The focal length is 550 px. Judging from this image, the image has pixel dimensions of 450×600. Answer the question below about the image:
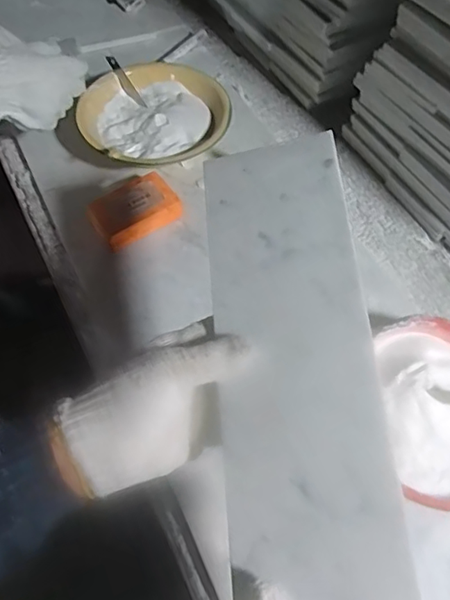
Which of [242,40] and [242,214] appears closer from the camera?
[242,214]

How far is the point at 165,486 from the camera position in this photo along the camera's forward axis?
1.592 ft

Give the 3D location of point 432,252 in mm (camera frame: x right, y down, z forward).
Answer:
(243, -57, 632)

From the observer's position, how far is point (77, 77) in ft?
2.020

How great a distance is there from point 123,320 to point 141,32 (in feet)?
1.634

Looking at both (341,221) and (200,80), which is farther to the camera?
(200,80)

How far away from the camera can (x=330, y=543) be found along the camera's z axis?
0.311 meters

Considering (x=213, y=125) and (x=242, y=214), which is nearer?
(x=242, y=214)

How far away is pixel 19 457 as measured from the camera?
33.1 cm

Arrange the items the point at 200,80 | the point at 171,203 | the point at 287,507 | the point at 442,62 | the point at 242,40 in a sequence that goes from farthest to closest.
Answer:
the point at 242,40 > the point at 200,80 > the point at 171,203 > the point at 442,62 > the point at 287,507

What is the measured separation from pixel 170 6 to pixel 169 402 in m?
0.746

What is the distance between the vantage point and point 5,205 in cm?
76.6

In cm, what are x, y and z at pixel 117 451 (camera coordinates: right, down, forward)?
(-6.5, 9.0, 33.7)

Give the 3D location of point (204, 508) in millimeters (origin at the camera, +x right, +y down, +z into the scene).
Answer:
(-17, 171, 467)

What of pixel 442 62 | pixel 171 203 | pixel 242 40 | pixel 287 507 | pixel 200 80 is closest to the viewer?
pixel 287 507

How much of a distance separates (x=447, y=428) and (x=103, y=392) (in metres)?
0.303

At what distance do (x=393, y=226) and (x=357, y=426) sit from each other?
388 millimetres

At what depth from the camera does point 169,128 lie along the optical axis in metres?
0.669

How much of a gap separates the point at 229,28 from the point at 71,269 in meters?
0.496

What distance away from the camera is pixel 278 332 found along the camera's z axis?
0.359m

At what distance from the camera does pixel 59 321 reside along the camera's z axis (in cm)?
115.7

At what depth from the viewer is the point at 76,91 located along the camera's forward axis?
632mm

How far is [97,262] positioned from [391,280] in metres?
0.324
